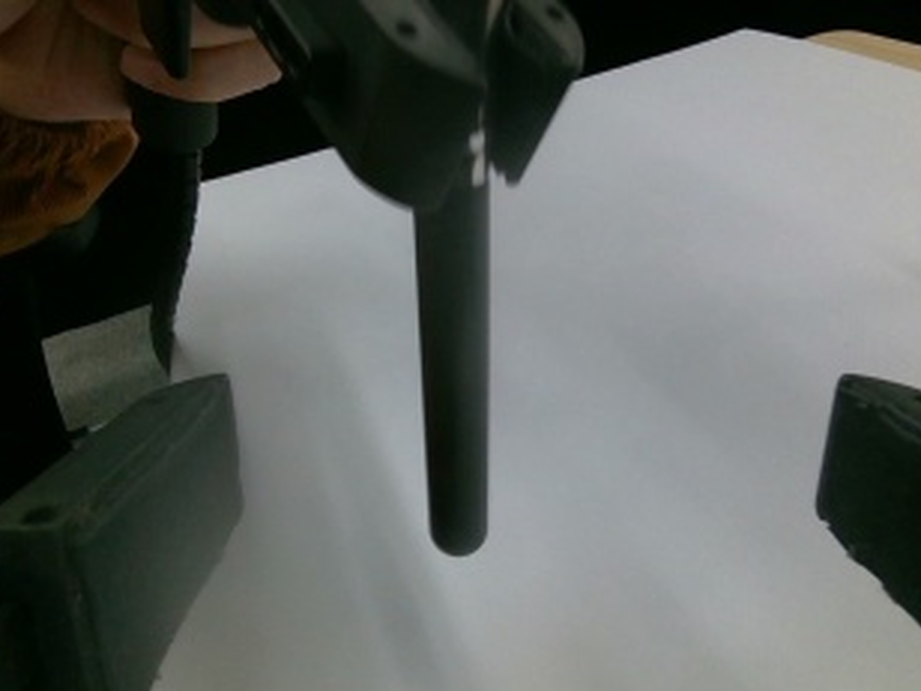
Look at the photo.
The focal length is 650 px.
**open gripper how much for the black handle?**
1.1 cm

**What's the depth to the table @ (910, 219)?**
30.8 cm

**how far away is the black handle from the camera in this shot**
10.7 cm

